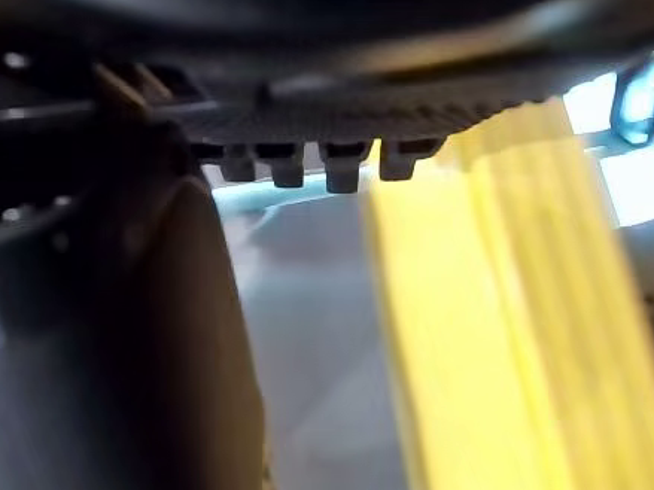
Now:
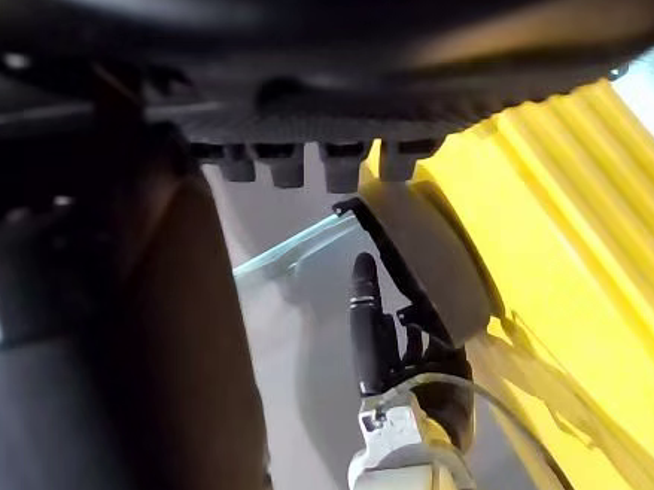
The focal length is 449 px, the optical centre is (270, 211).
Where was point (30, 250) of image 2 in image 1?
on the gripper
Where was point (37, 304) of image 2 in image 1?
on the gripper
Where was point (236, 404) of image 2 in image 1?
on the gripper
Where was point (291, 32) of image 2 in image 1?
on the gripper
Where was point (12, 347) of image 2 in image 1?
on the gripper
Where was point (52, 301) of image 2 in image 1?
on the gripper
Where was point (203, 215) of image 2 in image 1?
on the gripper
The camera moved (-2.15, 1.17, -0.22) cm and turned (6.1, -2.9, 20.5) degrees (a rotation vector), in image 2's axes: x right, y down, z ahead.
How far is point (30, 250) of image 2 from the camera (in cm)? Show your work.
In image 1: it moves with the camera, so can't triangulate
Estimated depth ≈ 4.6 cm
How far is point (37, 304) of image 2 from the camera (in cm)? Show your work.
In image 1: it moves with the camera, so can't triangulate
Estimated depth ≈ 4.8 cm
